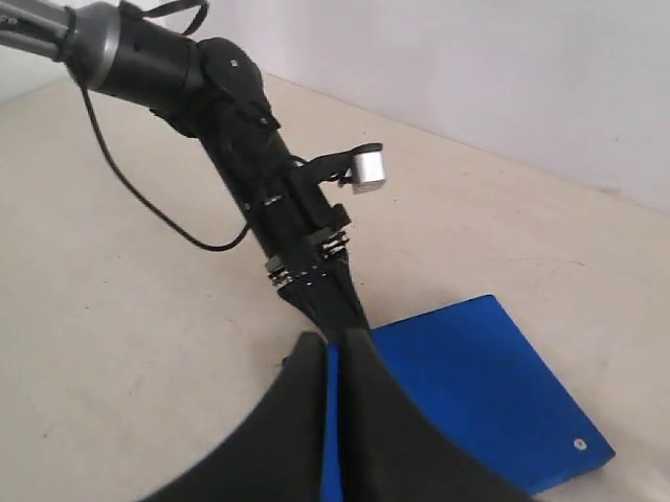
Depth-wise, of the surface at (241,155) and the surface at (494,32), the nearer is the surface at (241,155).
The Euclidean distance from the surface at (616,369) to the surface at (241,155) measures 33.4 cm.
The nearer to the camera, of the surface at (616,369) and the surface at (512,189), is the surface at (616,369).
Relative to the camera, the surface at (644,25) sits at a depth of 46.4 cm.
